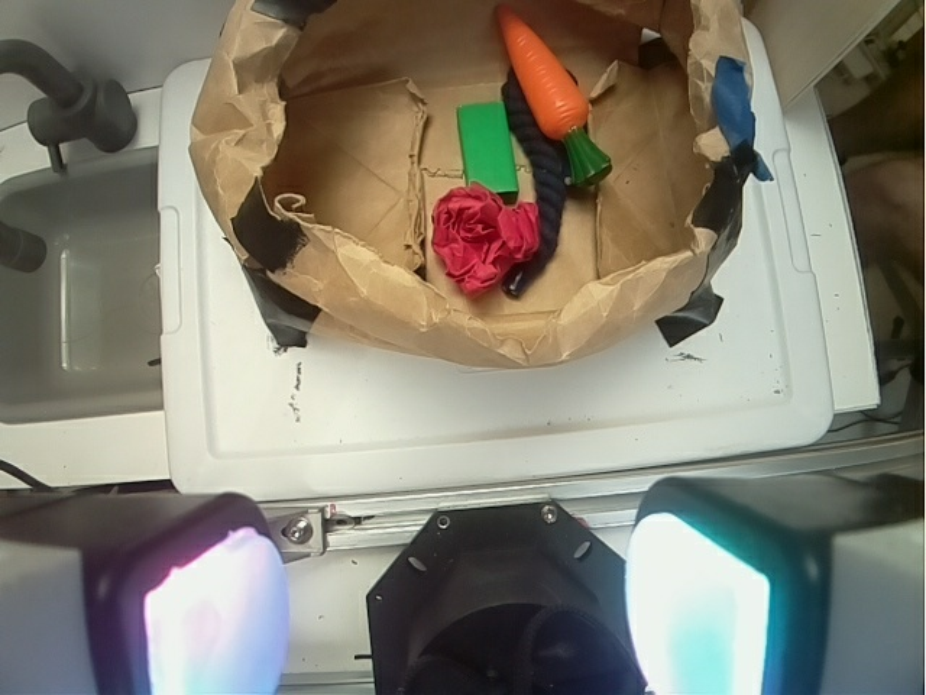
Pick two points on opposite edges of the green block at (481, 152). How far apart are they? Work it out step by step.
Real size ~ 3.1 cm
Edges: (462, 155), (514, 149)
Size in pixels = sqrt((514 - 462)**2 + (155 - 149)**2) = 52 px
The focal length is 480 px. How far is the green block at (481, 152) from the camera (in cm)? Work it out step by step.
Depth = focal length * real size / size in pixels = 480 * 3.1 / 52 = 28.6 cm
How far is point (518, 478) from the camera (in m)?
0.280
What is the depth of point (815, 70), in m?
0.259
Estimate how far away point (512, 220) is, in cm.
24.9
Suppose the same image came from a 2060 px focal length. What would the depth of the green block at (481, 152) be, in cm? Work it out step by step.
Depth = focal length * real size / size in pixels = 2060 * 3.1 / 52 = 122.8 cm
